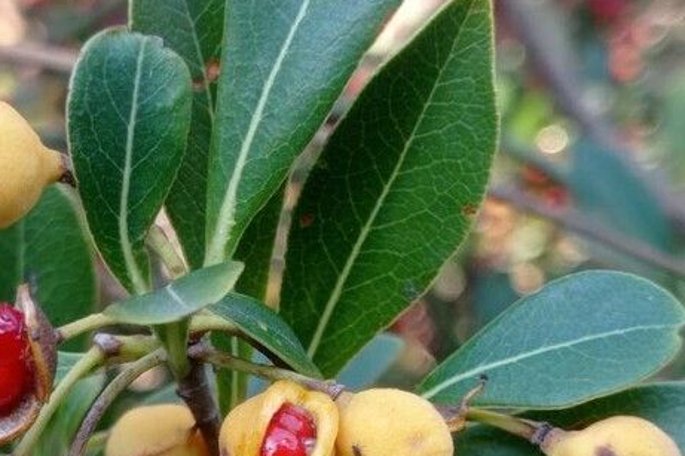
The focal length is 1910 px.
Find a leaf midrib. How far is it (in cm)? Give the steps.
Position in the image: (382, 196)
Edges: (308, 354), (471, 3)
Span in pixels = sqrt((471 - 308)^2 + (354 - 3)^2) = 387 px
Actual span: about 3.8 cm
Distance = focal length * actual span / span in pixels = 1910 * 3.8 / 387 = 18.8 cm
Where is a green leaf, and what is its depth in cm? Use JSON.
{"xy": [395, 186], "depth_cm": 18.3}
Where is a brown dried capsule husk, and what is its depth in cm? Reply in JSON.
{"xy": [20, 412], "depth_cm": 15.6}
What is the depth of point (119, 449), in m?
0.180
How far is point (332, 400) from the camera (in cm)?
15.8
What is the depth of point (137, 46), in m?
0.166
